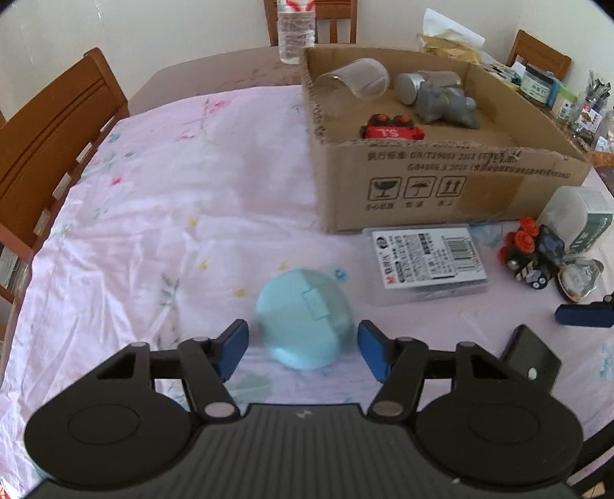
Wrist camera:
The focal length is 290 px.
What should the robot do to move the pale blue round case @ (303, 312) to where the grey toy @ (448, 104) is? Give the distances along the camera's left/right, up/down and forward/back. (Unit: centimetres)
15.5 centimeters to the right, 19.0 centimeters up and 10.4 centimeters forward.

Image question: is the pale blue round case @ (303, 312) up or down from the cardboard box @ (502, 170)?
Down.

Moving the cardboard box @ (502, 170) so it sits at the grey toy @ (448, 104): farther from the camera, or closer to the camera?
Farther.

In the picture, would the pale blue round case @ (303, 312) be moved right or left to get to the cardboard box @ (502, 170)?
Right.

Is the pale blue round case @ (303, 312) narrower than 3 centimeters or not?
No.

